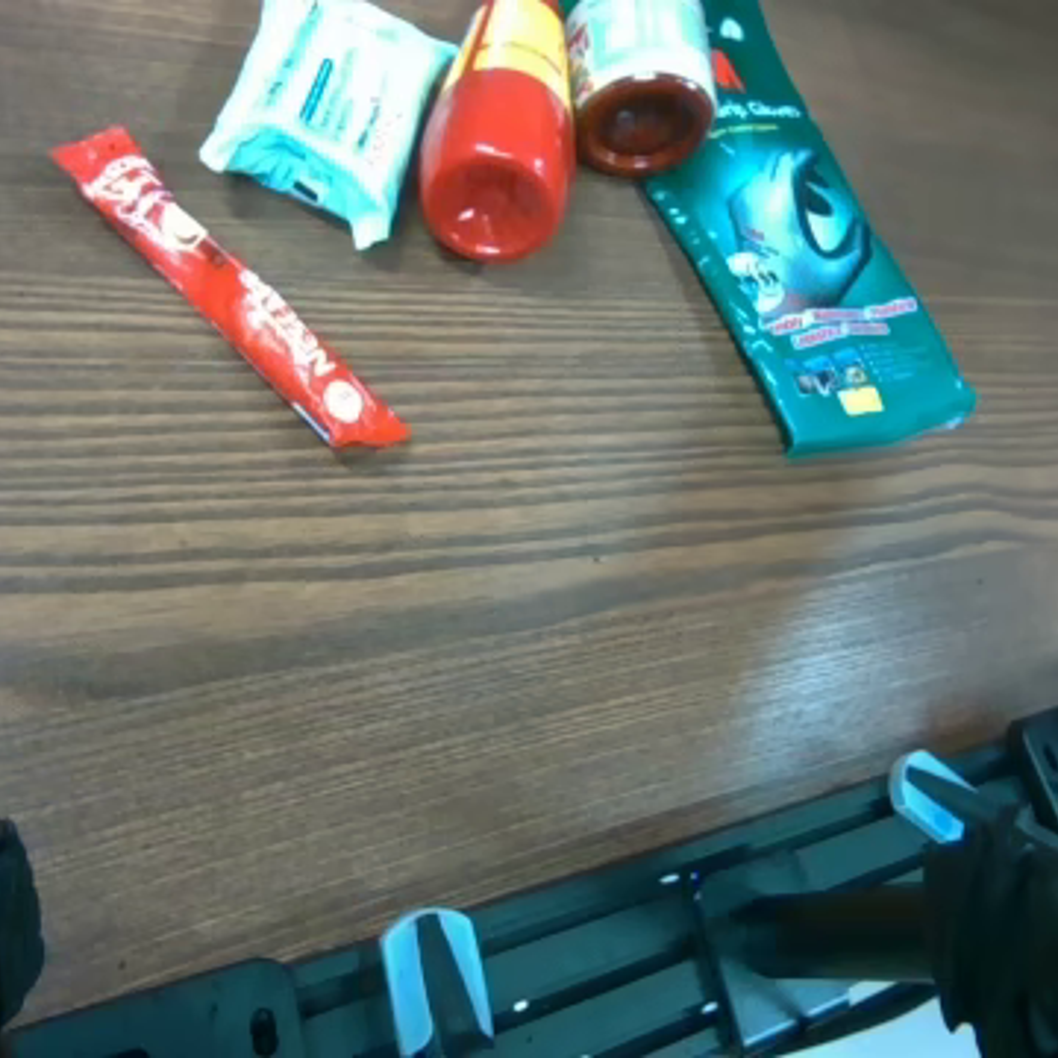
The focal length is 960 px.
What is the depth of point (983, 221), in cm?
57.1
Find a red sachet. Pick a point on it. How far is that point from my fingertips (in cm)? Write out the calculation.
Where the fingertips would meet: pixel (486, 869), depth ≈ 9.5 cm
Red sachet: pixel (242, 307), depth ≈ 33.0 cm
Ahead = object depth − fingertip depth = 33.0 − 9.5 = 23.5 cm
Right of the fingertips ≈ -8.7 cm
Down from the fingertips ≈ -11.1 cm
Distance = √(ahead² + right² + down²) = √(23.5² + (-8.7)² + (-11.1)²) = 27.4 cm
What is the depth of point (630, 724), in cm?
34.3
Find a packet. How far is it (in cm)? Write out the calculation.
Position in the image: (321, 116)
Edges: (243, 74), (410, 147)
Apparent size = √((410 − 243)² + (147 − 74)²) = 182 px
Actual size ≈ 6.6 cm
Distance = focal length × actual size / apparent size = 960 × 6.6 / 182 = 34.8 cm
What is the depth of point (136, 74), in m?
0.37
